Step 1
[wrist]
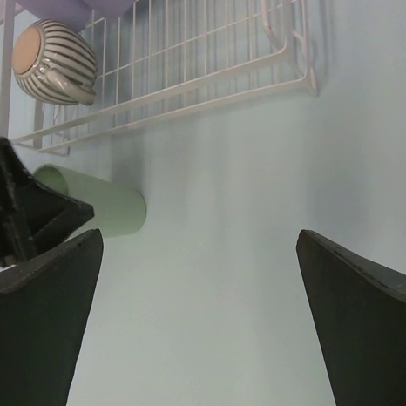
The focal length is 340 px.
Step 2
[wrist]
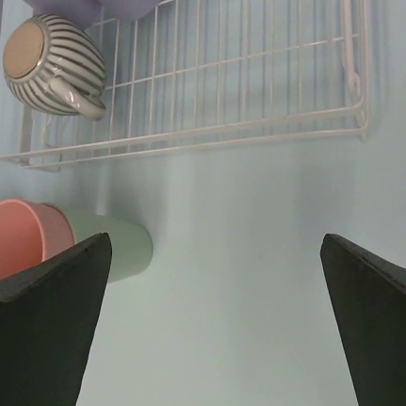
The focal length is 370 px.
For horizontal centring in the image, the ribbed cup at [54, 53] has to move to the right.
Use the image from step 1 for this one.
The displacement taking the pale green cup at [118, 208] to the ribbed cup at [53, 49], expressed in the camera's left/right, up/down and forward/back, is 7.7 cm left, 18.5 cm up and 0.0 cm forward.
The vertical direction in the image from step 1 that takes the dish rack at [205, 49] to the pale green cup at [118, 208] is down.
